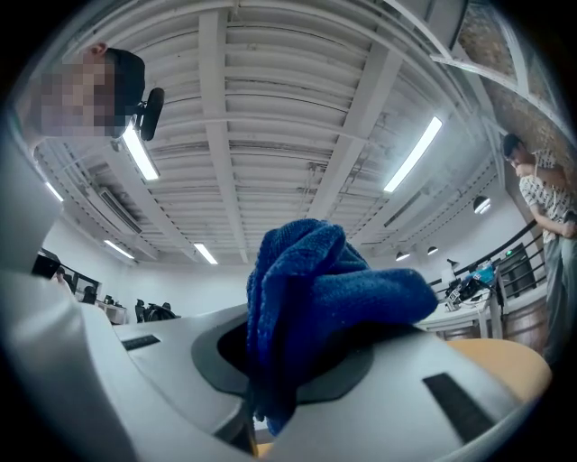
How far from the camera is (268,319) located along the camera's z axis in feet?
0.205

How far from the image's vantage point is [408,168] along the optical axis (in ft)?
4.215

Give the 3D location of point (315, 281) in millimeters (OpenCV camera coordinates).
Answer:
(15, 29, 71)

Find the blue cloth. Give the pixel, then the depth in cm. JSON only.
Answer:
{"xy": [315, 297], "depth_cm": 6.7}

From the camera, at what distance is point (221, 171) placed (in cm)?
154.3

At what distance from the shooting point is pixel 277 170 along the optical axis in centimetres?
185.0

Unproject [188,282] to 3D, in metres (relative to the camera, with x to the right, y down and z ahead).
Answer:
(-2.814, 1.511, 3.233)

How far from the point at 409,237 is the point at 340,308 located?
5092 mm

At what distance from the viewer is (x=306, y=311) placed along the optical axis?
6.6cm

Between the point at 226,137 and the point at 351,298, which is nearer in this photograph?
the point at 351,298

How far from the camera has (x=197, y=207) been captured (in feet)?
7.610

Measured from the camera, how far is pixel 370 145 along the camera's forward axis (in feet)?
5.216

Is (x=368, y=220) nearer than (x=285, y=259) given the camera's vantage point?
No

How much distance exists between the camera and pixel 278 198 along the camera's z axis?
232.3 cm

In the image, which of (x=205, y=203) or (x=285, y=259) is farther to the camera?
(x=205, y=203)

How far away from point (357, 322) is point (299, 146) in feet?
6.233

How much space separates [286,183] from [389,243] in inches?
151.10

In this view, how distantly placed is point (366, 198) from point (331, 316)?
9.835 ft
